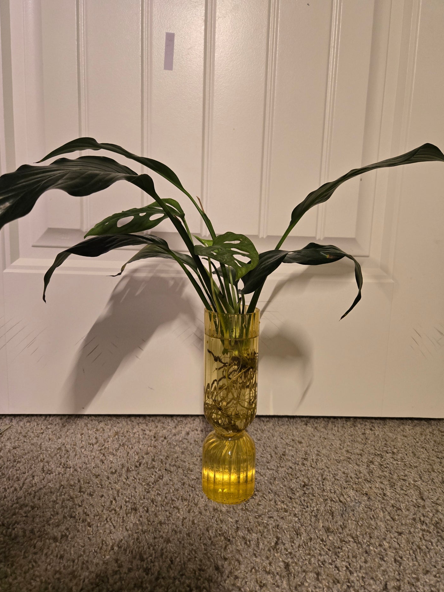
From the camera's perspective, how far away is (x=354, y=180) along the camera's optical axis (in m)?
0.87

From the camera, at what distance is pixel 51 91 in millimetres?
820

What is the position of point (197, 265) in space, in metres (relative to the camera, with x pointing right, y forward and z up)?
(-0.03, 0.55, 0.04)

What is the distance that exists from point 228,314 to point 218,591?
0.34 m

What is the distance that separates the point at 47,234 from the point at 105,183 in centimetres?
52

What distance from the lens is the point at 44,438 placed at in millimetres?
812

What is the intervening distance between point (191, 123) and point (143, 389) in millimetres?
605

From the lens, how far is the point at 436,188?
88cm

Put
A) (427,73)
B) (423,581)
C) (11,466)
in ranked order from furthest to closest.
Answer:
(427,73) > (11,466) > (423,581)

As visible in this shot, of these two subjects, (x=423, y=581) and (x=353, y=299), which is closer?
(x=423, y=581)

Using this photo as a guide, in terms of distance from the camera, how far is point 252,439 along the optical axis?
0.69 meters

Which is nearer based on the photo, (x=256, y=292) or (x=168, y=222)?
(x=256, y=292)

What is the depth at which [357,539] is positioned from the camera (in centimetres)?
56

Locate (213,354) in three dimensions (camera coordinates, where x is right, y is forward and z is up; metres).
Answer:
(-0.01, 0.61, -0.09)

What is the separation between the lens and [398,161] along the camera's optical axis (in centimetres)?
52

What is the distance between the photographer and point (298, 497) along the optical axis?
2.11 ft

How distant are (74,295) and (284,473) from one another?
22.5 inches

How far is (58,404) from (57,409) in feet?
0.04

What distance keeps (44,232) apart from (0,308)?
20cm

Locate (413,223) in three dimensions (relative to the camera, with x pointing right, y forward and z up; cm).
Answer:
(43, 89, 16)

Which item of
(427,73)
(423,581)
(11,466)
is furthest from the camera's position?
(427,73)

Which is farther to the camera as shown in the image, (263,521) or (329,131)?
(329,131)

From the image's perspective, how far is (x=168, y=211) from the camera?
54 centimetres
